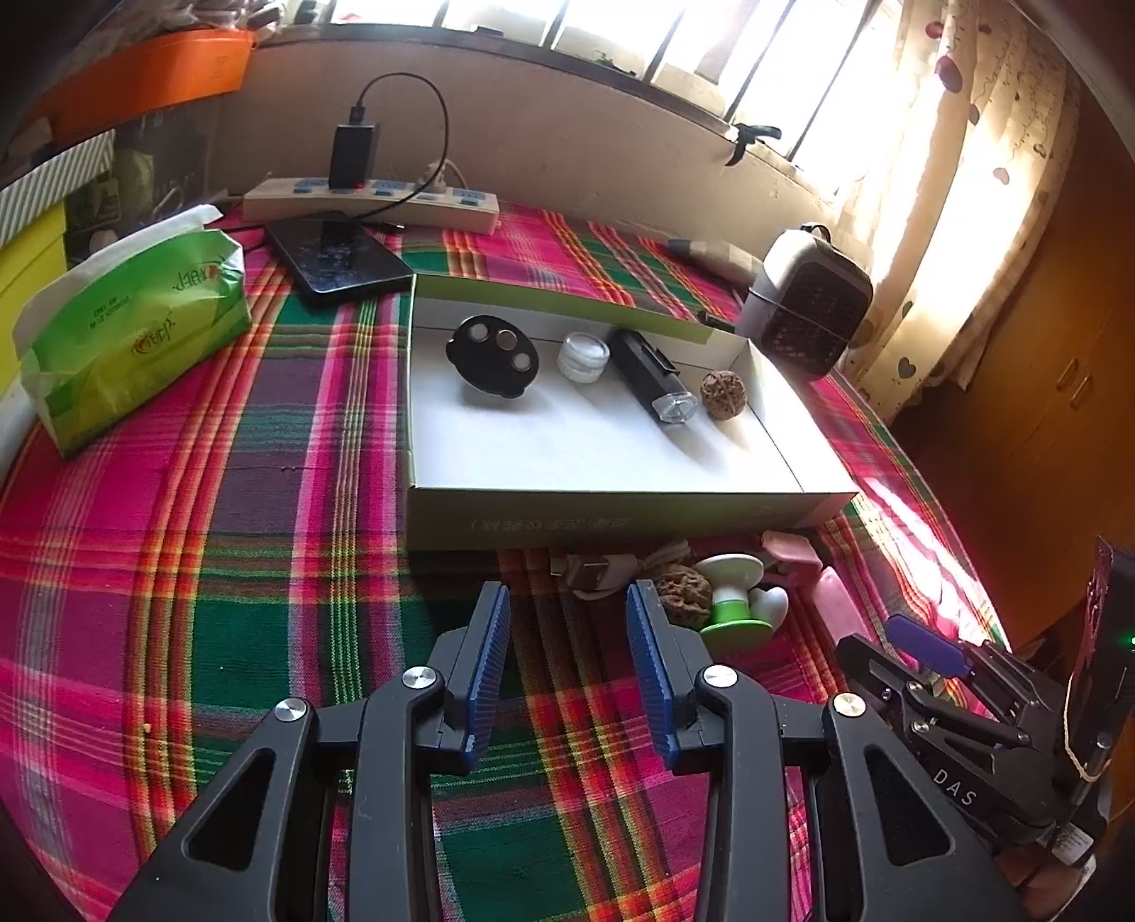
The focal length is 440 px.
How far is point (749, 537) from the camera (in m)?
0.211
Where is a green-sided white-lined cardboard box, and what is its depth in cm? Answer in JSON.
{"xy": [561, 465], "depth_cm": 19.9}
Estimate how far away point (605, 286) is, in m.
0.359
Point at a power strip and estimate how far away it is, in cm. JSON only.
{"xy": [459, 209], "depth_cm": 33.5}
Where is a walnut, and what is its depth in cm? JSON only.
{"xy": [723, 389], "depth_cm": 25.6}
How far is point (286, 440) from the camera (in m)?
0.158
